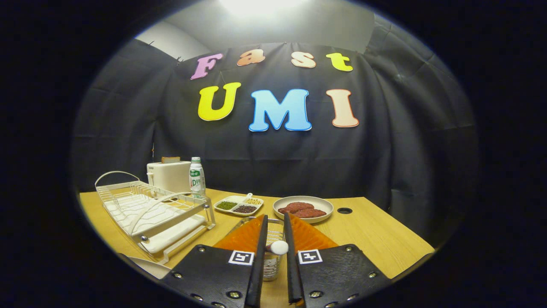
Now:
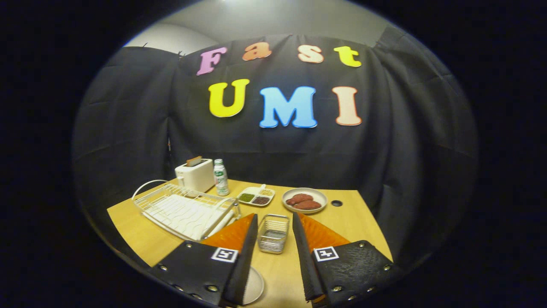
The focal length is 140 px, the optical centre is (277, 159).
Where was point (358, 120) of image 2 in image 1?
[355, 122]
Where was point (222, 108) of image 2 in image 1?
[211, 111]
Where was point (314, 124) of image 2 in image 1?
[309, 126]
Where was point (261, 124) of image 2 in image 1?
[251, 127]
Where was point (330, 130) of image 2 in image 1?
[325, 133]
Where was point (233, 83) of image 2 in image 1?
[225, 86]
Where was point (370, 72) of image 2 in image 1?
[362, 75]
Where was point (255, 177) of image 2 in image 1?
[243, 188]
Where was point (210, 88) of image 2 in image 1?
[201, 91]
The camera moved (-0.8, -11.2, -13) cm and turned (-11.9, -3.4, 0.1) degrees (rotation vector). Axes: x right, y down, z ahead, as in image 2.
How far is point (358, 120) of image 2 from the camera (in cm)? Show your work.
In image 1: (355, 122)
Lens distortion: too large to triangulate
Estimated depth ~ 74.7 cm
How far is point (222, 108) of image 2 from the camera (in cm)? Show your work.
In image 1: (211, 111)
Lens distortion: too large to triangulate
Estimated depth ~ 85.3 cm
